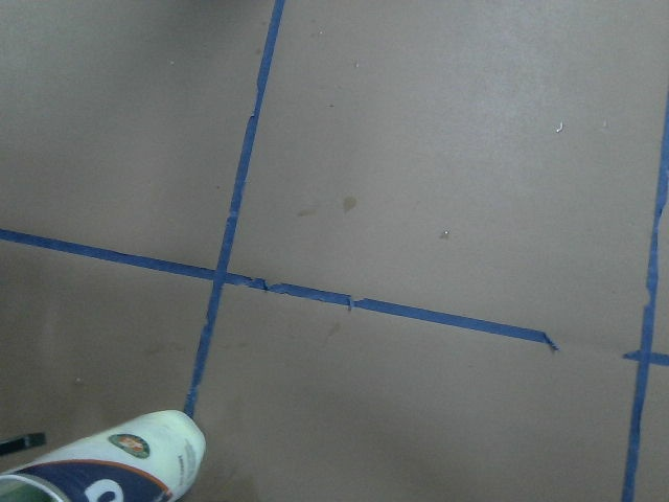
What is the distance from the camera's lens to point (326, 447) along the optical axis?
1.418ft

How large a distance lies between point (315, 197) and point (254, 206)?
59 mm

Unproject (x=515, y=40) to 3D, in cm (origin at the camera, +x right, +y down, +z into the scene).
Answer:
(17.9, -20.8, 48.1)

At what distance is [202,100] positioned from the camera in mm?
487

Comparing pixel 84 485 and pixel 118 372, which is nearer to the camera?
pixel 84 485

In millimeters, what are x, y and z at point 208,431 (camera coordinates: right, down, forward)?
(-116, 165, 439)

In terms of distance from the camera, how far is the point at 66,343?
0.456 m

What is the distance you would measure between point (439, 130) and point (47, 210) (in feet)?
1.291

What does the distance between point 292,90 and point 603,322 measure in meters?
0.367

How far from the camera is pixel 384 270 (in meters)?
0.453

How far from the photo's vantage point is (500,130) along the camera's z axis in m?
0.468

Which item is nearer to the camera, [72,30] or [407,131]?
[407,131]

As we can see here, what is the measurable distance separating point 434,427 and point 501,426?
0.059 metres

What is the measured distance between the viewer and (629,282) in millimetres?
442

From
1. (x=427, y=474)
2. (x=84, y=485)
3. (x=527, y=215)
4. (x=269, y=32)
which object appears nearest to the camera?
(x=84, y=485)

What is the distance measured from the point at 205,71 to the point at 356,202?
8.11 inches

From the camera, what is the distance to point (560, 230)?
0.451m

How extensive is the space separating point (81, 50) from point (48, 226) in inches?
7.35

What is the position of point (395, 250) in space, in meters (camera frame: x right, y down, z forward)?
(0.056, 0.001, 0.456)

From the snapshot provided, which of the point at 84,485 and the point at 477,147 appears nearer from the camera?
the point at 84,485

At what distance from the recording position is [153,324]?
1.494ft

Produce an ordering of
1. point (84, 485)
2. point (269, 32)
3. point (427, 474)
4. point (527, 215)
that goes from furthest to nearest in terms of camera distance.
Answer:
point (269, 32), point (527, 215), point (427, 474), point (84, 485)

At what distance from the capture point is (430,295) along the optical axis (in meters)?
0.448
